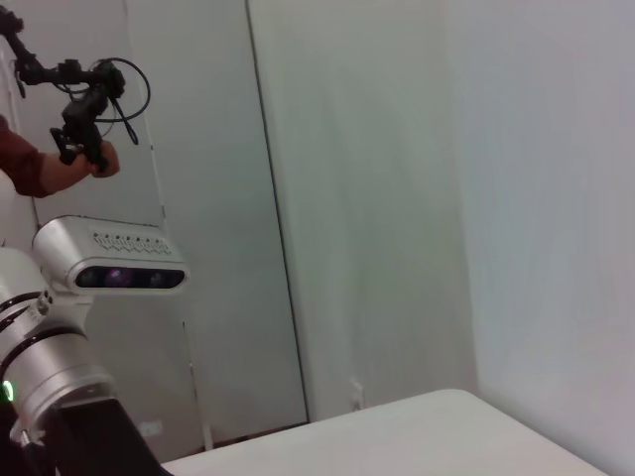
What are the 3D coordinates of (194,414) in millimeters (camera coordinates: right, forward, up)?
(-470, 2194, -634)

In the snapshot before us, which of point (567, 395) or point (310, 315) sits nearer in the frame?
point (567, 395)

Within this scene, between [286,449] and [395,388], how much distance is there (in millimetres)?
816

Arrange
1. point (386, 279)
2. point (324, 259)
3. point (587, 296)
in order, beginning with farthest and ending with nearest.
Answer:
point (324, 259), point (386, 279), point (587, 296)

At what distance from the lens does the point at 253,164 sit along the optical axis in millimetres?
2063

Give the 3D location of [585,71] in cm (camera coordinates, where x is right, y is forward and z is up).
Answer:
(22.6, 52.3, 14.5)

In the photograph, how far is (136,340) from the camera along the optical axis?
211.0 cm

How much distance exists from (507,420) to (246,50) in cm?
159.6

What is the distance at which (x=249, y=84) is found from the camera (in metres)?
2.008

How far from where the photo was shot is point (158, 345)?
2127 millimetres

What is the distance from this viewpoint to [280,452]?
68.5cm

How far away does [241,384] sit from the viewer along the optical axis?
2.200 metres

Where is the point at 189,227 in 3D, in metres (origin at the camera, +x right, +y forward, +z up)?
(-0.466, 2.070, 0.042)

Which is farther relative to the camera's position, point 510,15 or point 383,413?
point 383,413

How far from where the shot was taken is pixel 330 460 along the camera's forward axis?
0.656 m

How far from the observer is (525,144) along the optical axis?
2.006ft

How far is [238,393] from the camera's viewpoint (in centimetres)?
220.5

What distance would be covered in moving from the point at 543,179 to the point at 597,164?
0.070 meters

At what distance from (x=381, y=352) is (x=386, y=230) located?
1.130 feet

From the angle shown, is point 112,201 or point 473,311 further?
point 112,201

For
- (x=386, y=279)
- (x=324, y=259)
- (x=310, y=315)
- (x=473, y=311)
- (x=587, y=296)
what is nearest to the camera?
(x=587, y=296)

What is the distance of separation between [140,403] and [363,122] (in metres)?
1.382

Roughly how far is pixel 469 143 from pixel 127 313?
1670 mm
